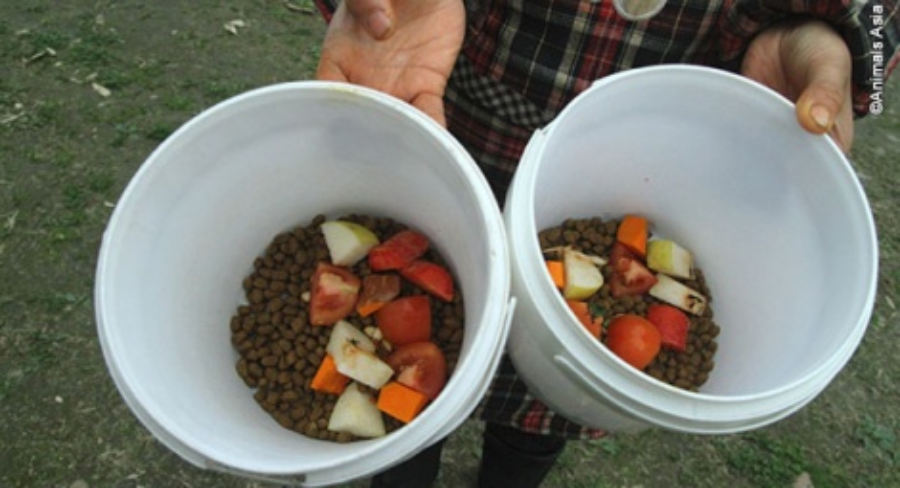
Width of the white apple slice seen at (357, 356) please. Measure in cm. I'd estimate 3.3 cm.
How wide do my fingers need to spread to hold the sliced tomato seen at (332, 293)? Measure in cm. 4.5 cm or so.
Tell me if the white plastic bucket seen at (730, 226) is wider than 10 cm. Yes.
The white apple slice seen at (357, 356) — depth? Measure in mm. About 836 mm from the camera.
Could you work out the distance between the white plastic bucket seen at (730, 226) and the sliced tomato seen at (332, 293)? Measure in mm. Just about 315 mm.
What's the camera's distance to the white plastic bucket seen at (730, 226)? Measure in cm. About 90.4 cm from the camera.
